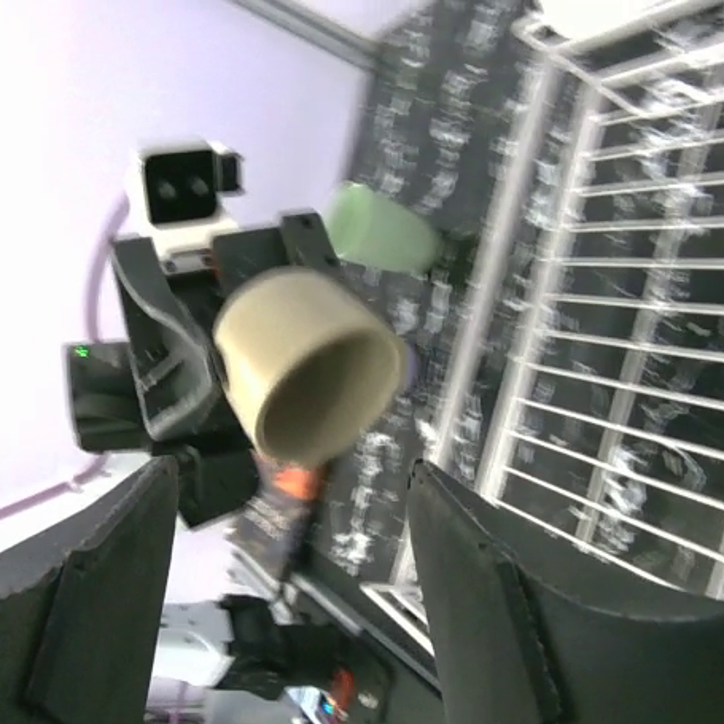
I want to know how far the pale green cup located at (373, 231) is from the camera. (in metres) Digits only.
0.617
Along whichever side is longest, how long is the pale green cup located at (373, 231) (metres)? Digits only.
0.124
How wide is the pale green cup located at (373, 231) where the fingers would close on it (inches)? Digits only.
2.6
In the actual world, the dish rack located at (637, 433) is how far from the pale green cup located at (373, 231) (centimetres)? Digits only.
31.0
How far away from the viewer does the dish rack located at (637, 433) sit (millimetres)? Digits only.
427
